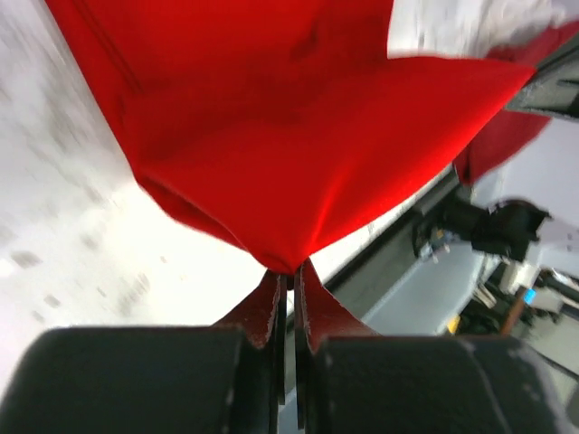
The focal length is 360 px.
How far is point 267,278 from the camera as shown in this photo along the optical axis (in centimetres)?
11.4

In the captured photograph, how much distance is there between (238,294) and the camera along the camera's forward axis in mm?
330

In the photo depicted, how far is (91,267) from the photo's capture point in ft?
0.724

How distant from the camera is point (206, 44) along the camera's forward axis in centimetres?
21.1

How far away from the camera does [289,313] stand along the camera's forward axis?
0.285 ft

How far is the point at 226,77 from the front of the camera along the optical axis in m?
0.226

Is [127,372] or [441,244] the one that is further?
[441,244]

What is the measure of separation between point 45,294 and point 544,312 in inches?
182.56

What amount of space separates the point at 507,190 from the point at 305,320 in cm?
91.3

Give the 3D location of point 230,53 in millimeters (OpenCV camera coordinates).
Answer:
(-41, -104, 224)

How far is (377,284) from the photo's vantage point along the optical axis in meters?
0.546

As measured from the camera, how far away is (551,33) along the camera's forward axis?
1.604 feet

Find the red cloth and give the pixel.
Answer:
(298, 154)

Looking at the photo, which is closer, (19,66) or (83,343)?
(83,343)

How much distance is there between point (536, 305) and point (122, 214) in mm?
4295

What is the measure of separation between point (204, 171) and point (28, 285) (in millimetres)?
123

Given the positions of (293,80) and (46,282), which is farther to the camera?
(293,80)

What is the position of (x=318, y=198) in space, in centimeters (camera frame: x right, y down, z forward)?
(1.1, -0.9, 15.5)
